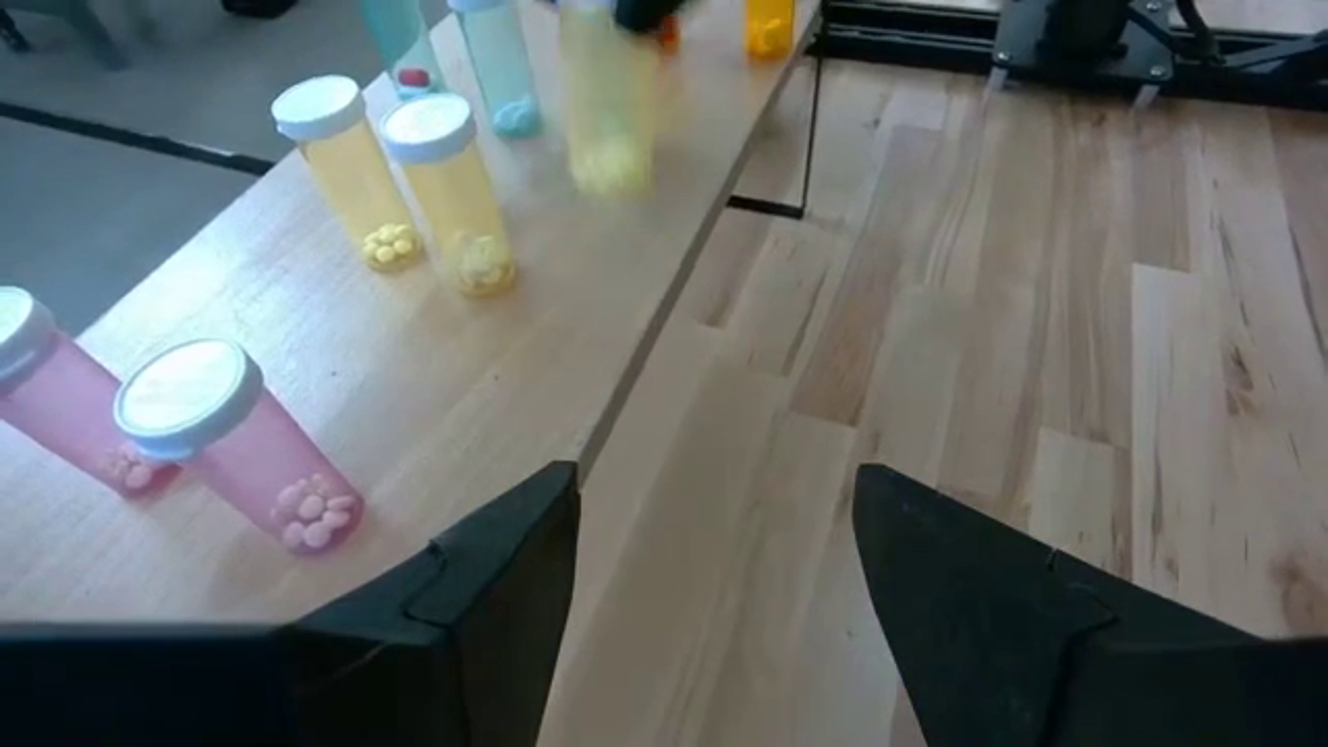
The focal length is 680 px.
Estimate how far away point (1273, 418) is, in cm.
34.1
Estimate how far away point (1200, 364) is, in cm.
36.5
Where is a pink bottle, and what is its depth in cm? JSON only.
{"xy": [200, 416], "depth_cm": 13.2}
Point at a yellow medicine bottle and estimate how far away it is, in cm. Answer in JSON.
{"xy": [426, 127], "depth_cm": 19.1}
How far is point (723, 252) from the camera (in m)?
0.452
